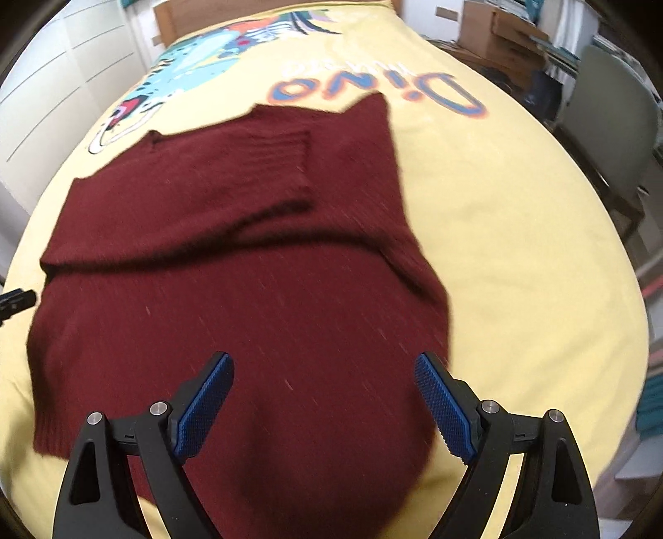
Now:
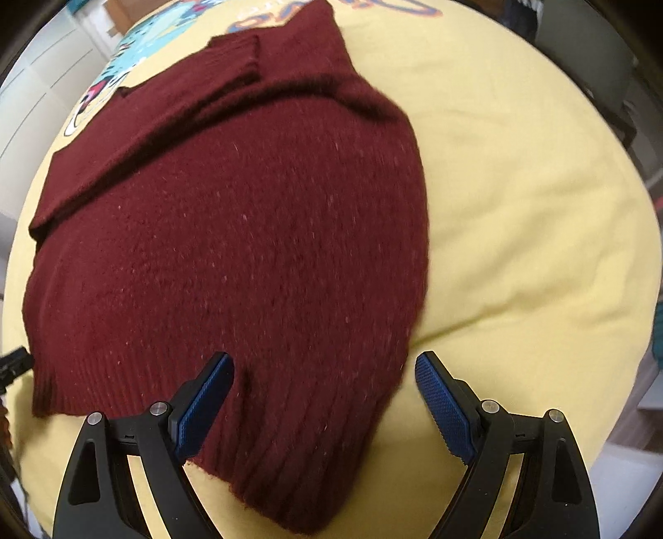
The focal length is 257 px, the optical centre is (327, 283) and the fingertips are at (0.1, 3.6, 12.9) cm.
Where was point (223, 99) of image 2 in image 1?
[269, 225]
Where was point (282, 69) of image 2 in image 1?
[334, 201]
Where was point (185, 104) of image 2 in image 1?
[226, 218]
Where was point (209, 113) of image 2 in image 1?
[251, 238]
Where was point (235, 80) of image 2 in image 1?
[284, 205]
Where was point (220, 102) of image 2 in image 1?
[264, 228]
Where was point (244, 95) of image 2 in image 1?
[292, 228]
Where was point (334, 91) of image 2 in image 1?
[384, 249]
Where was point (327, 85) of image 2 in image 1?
[379, 242]
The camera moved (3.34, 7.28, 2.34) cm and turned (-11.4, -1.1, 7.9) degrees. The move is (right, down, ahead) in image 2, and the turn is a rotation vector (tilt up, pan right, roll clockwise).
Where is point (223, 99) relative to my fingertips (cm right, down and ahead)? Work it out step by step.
Same point in image 1: (269, 225)
Lens distortion: too large to triangulate
Estimated depth ≈ 15.2 cm
Right of the camera ≈ -8.2 cm
Down from the camera ≈ -14.5 cm
From the fingertips = (right, down, depth) - fingertips = (-8.2, -14.5, 15.2) - (0.1, 3.6, 12.9) = (-8.3, -18.1, 2.3) cm
Would the fingertips close on that exact spot? no
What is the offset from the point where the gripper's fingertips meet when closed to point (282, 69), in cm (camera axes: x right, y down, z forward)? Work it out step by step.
Same point in image 1: (334, 201)
Lens distortion: too large to triangulate
Estimated depth ≈ 14.9 cm
Right of the camera ≈ -3.6 cm
Down from the camera ≈ -17.0 cm
From the fingertips = (right, down, depth) - fingertips = (-3.6, -17.0, 14.9) - (0.1, 3.6, 12.9) = (-3.7, -20.6, 2.0) cm
Would the fingertips close on that exact spot? no
